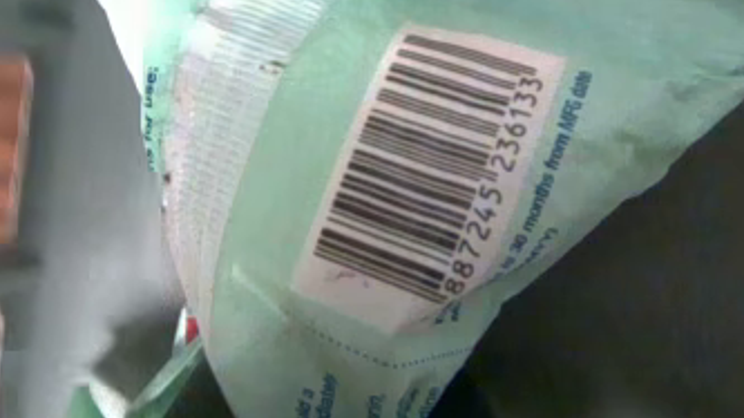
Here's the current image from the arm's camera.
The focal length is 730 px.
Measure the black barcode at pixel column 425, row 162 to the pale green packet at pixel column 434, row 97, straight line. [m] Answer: Roughly 0.006 metres
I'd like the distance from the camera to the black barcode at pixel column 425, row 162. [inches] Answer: Roughly 2.7 inches
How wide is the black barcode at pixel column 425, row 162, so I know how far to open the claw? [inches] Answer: Roughly 0.6 inches
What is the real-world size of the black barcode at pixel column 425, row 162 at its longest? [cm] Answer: Roughly 2.4 centimetres
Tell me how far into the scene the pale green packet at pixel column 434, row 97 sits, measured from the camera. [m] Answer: Roughly 0.070 metres
